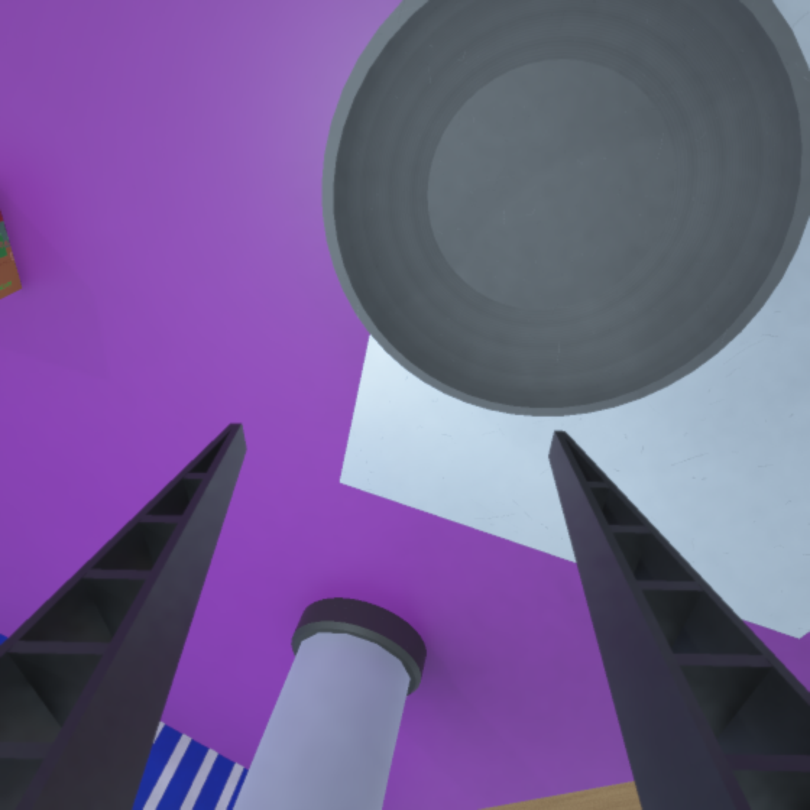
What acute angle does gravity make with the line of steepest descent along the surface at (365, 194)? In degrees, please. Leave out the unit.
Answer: 35
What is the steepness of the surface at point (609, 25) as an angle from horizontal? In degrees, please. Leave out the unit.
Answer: 40
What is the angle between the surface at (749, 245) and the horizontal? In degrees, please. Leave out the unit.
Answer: 62
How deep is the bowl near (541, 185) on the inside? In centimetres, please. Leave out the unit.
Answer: 3.1
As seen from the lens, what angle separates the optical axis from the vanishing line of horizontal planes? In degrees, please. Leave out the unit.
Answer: 52
